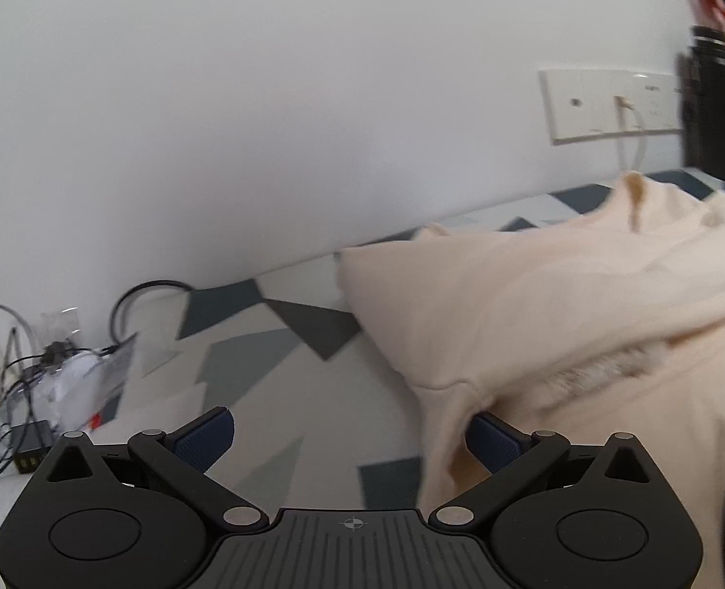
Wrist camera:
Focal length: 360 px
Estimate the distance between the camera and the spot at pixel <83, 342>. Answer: Roughly 16.3 inches.
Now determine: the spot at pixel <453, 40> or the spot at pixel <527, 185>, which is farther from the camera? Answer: The spot at pixel <527, 185>.
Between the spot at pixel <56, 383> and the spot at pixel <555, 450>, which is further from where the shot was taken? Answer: The spot at pixel <56, 383>.
